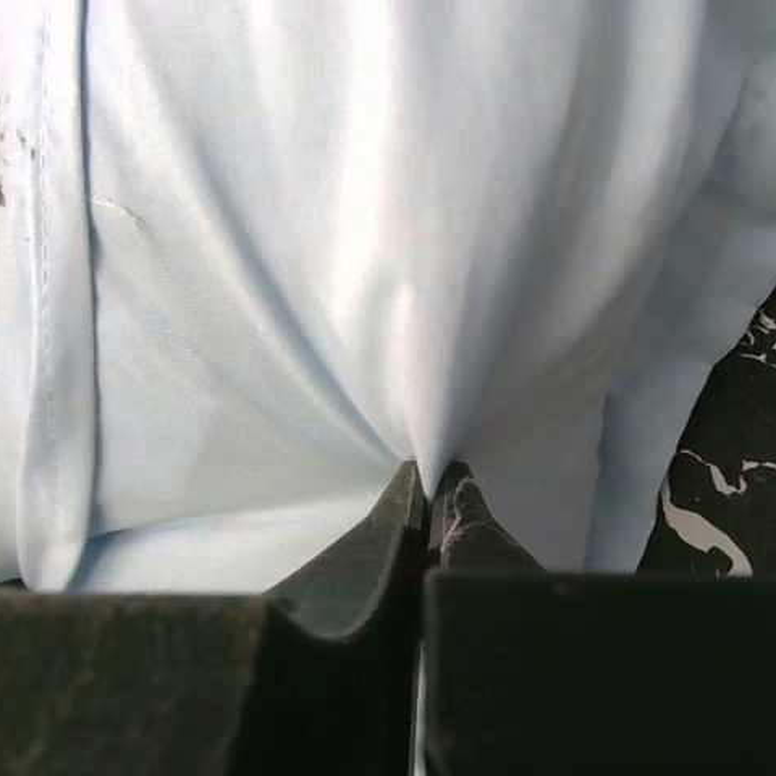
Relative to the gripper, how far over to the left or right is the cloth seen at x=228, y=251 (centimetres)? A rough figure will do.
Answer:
Left: 4 centimeters.
